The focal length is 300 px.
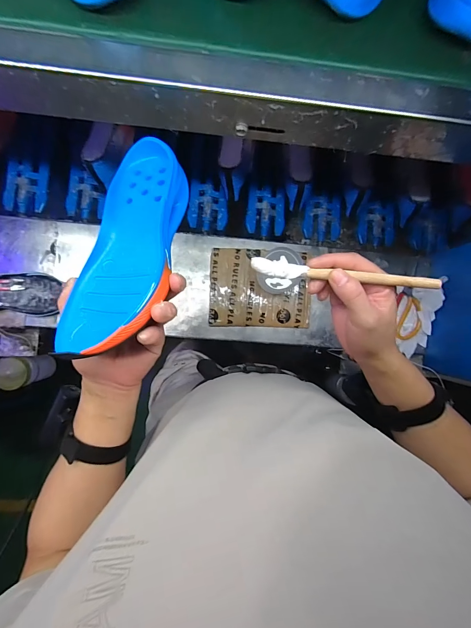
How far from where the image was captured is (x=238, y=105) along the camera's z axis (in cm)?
33.6

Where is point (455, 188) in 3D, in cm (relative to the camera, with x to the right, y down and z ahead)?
(55.8, -31.8, 76.9)

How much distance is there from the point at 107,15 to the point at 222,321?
0.514 metres

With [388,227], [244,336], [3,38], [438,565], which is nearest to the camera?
[438,565]

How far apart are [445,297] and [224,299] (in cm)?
54.4

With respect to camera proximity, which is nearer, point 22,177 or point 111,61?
point 111,61

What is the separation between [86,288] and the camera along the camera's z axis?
12.00 inches

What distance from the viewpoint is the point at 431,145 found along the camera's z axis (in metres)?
0.384

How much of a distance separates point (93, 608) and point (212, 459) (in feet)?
0.404

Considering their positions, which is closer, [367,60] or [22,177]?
[367,60]

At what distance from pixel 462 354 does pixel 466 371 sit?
0.042 metres

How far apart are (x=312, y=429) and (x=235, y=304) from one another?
437mm

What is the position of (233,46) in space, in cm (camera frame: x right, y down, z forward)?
(-0.2, -29.0, 32.7)

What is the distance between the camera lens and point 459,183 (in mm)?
755

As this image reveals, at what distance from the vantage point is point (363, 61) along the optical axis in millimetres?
335

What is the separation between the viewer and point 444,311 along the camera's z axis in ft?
2.488

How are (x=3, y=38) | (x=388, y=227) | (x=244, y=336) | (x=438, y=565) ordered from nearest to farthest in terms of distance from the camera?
(x=438, y=565), (x=3, y=38), (x=244, y=336), (x=388, y=227)

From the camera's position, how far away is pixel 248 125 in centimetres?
37.1

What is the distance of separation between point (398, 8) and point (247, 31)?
0.169 metres

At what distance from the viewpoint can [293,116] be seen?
0.348 metres

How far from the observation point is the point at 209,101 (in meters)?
0.333

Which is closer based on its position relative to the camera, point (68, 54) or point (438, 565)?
point (438, 565)

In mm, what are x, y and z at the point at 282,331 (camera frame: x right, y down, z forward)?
(113, 43, 723)
